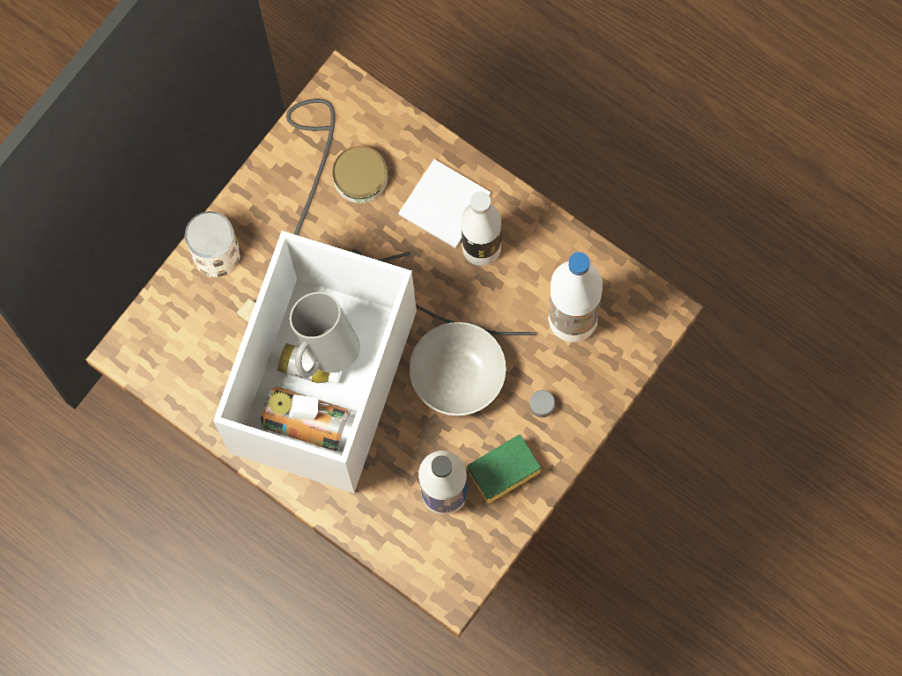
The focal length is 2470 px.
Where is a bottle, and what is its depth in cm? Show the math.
Location: (575, 298)
Opposite edges: (549, 295), (600, 298)
Size in the image = √((600 - 549)² + (298 - 295)²) = 51 px
Physical size ≈ 7.3 cm
Distance = focal length × physical size / size in the image = 2470 × 7.3 / 51 = 353.5 cm
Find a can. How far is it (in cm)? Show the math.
Location: (359, 174)
Opposite edges: (359, 146), (359, 202)
Size in the image = 202 - 146 = 56 px
Physical size ≈ 9.0 cm
Distance = focal length × physical size / size in the image = 2470 × 9.0 / 56 = 397.0 cm
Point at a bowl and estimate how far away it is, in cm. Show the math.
Location: (457, 369)
Opposite edges: (410, 368), (505, 368)
Size in the image = 505 - 410 = 95 px
Physical size ≈ 14.4 cm
Distance = focal length × physical size / size in the image = 2470 × 14.4 / 95 = 374.4 cm
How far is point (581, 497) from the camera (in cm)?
446.2
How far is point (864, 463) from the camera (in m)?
4.469
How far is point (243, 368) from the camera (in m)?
3.595
